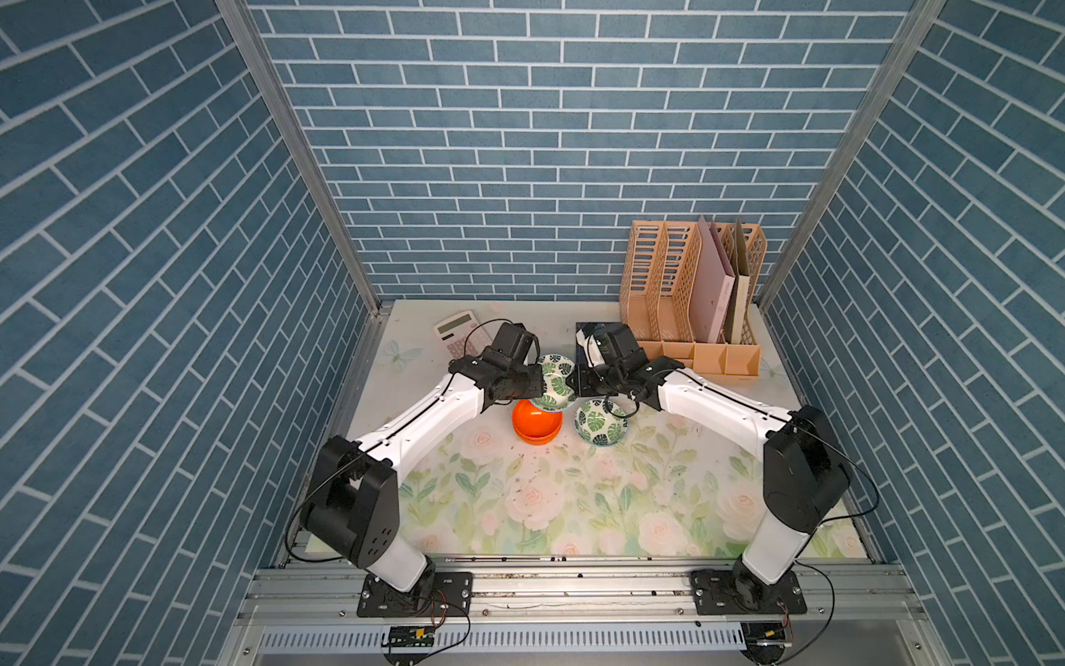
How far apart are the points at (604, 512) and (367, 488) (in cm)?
55.6
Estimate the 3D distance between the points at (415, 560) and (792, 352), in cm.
105.7
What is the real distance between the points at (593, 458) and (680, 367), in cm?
38.1
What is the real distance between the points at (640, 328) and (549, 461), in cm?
47.5
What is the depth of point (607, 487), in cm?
88.5
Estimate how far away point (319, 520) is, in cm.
45.5
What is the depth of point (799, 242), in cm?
107.2
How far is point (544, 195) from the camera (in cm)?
99.8
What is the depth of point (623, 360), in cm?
68.7
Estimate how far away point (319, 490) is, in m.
0.43
